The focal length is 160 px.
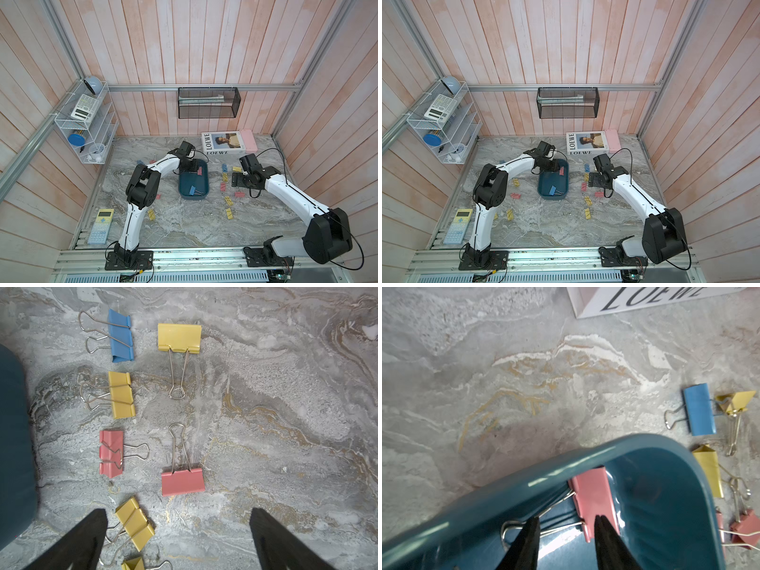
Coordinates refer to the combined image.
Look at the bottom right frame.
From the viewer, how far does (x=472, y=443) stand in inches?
3.72

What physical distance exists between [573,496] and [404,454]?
0.10 m

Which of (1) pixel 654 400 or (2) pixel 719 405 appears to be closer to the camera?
(1) pixel 654 400

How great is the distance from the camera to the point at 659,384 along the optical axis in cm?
16.1

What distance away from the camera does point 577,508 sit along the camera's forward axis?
0.380ft

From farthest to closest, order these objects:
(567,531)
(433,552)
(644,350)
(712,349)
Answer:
(712,349)
(644,350)
(567,531)
(433,552)

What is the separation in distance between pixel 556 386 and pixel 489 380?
0.144 feet

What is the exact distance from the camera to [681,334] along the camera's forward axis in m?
0.17

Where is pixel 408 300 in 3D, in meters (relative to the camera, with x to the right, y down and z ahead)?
(-0.086, -0.064, 0.083)

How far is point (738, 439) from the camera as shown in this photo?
227 millimetres

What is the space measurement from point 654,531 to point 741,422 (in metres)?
0.22

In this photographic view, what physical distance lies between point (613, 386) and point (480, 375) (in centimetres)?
10.0

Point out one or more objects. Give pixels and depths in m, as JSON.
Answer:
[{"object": "pink clip", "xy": [592, 494], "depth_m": 0.112}]

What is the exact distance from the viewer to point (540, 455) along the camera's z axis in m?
0.11

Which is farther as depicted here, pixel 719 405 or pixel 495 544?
pixel 719 405

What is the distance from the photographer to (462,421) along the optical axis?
9.2 cm

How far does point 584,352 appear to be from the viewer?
12.6cm

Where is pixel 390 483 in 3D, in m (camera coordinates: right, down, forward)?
(-0.094, 0.027, 0.079)
